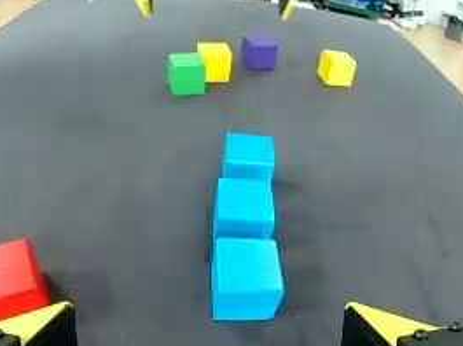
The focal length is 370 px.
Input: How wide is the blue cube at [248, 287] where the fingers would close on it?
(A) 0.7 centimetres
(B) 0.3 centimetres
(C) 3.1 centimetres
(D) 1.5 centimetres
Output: (C)
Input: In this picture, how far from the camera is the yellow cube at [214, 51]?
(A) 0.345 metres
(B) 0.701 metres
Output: (A)
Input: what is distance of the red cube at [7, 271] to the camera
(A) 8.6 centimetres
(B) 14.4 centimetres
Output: (B)
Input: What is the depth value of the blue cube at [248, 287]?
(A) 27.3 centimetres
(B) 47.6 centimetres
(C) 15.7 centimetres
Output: (C)
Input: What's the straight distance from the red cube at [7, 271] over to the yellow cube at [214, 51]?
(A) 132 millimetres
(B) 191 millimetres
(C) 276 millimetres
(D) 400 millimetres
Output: (C)
